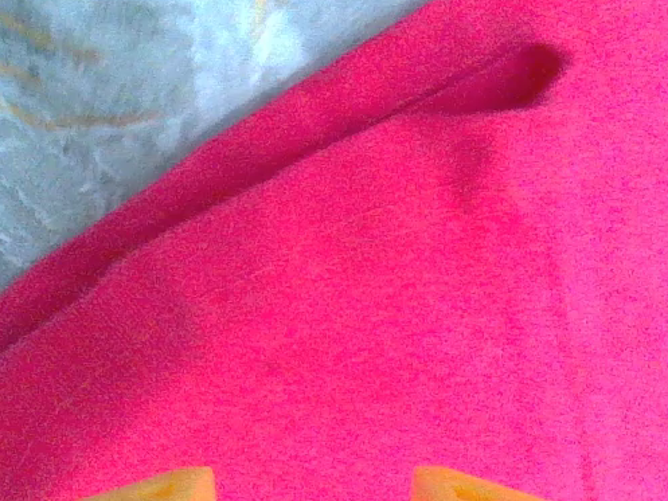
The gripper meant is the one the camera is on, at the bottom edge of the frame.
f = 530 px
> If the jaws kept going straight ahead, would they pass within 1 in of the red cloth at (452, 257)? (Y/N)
N
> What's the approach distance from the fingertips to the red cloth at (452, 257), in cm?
5 cm forward.
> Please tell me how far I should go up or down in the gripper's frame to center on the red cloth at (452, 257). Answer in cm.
3 cm up.
